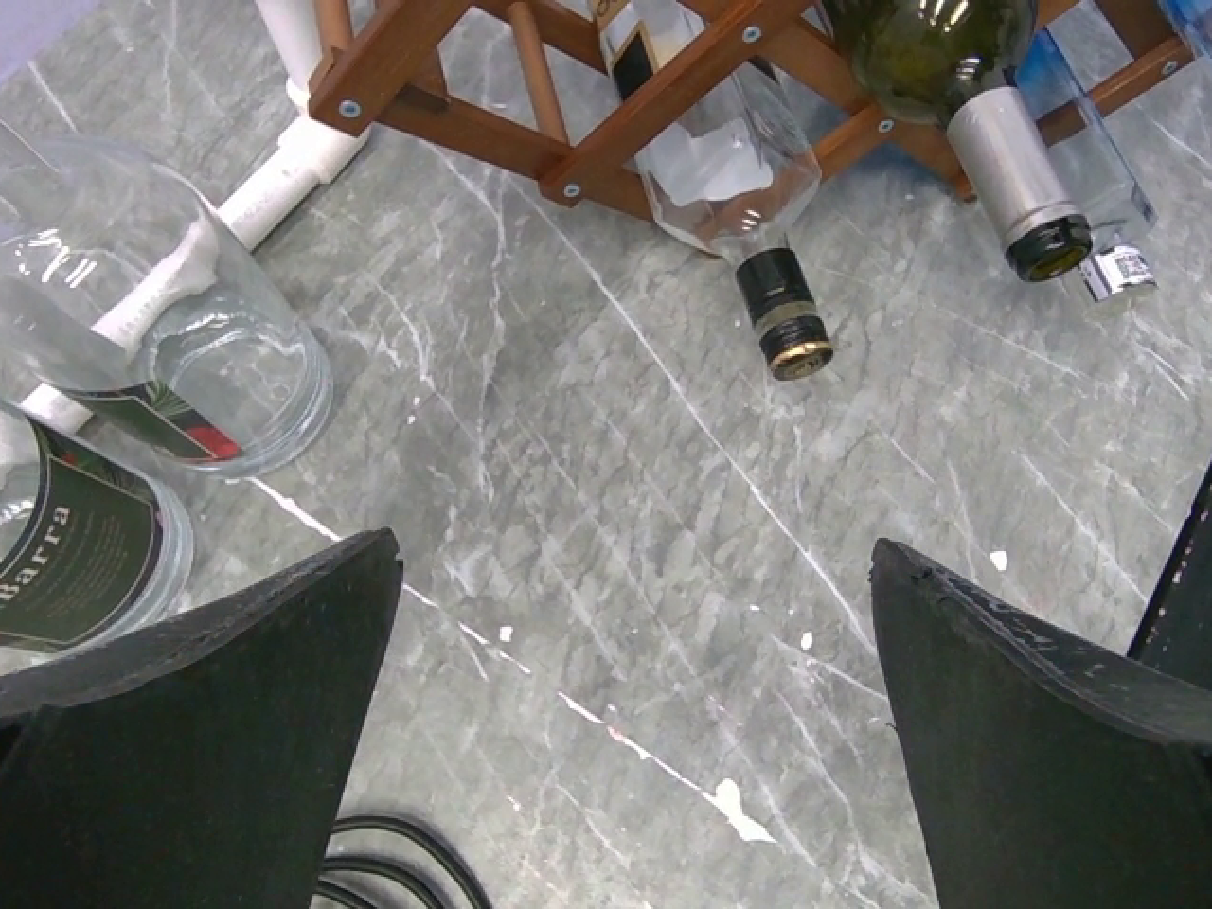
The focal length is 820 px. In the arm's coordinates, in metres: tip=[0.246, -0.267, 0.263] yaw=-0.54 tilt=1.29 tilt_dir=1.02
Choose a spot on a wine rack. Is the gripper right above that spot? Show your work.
Wine rack: pixel (375, 80)
Where the gripper would land: (640, 706)
Gap right in the picture ≈ -0.097 m
Gap up in the picture ≈ 0.193 m
Picture right, in the arm's axes = (cos(yaw), sin(yaw)) = (cos(-0.54), sin(-0.54)) = (0.858, -0.514)
Picture up, in the arm's axes = (-sin(yaw), cos(yaw)) = (0.514, 0.858)
Move = gap right · picture right + gap up · picture up = -0.097 · (0.858, -0.514) + 0.193 · (0.514, 0.858) = (0.016, 0.215) m
Target = tip + move = (0.246, -0.267) + (0.016, 0.215) = (0.262, -0.052) m
Length of the move = √(0.016² + 0.215²) = 0.216 m
Lined up (within 0.02 m)? 0.216 ≥ 0.02, so no
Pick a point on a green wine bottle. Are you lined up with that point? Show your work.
Green wine bottle: pixel (932, 52)
Where the gripper would land: (640, 706)
Gap right in the picture ≈ 0.106 m
Gap up in the picture ≈ 0.221 m
Picture right, in the arm's axes = (cos(yaw), sin(yaw)) = (cos(-0.54), sin(-0.54)) = (0.858, -0.514)
Picture up, in the arm's axes = (-sin(yaw), cos(yaw)) = (0.514, 0.858)
Move = gap right · picture right + gap up · picture up = 0.106 · (0.858, -0.514) + 0.221 · (0.514, 0.858) = (0.205, 0.135) m
Target = tip + move = (0.246, -0.267) + (0.205, 0.135) = (0.451, -0.132) m
Length of the move = √(0.205² + 0.135²) = 0.245 m
Lined up (within 0.02 m)? 0.245 ≥ 0.02, so no
